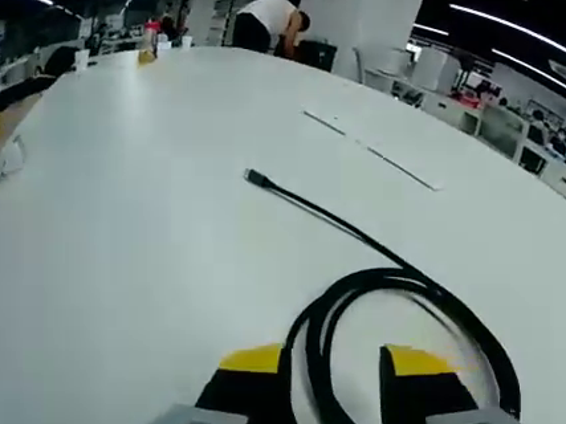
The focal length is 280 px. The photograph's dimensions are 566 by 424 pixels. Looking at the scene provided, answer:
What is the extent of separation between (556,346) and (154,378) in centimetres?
31.5

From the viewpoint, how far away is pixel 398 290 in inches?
7.36

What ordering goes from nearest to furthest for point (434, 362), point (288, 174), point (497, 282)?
point (434, 362)
point (497, 282)
point (288, 174)

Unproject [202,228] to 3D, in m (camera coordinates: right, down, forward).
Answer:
(-0.064, 0.012, 0.213)

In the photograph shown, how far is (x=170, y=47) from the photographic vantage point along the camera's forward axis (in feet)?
4.715

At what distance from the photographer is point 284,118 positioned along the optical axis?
1.550 feet

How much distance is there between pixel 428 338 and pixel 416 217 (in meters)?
0.152

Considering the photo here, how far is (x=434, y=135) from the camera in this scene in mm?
619

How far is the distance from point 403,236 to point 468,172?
325 mm

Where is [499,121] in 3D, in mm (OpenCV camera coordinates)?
(1459, -673, 1441)

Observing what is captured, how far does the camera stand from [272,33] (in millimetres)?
2182

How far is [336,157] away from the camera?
365mm

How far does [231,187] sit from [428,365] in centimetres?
22.7

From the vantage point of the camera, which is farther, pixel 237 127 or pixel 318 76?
pixel 318 76

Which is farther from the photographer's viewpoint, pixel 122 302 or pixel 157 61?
pixel 157 61

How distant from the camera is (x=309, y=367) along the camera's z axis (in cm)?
12.7

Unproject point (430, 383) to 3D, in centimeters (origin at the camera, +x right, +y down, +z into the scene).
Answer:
(4.4, 5.4, 6.6)

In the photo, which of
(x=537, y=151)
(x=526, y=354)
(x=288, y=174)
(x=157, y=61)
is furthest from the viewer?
(x=537, y=151)

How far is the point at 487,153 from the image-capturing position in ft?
2.143

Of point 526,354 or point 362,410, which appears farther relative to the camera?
point 526,354

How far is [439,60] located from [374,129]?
7.081ft

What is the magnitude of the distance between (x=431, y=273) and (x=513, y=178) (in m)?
0.563

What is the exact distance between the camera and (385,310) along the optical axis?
0.560 feet
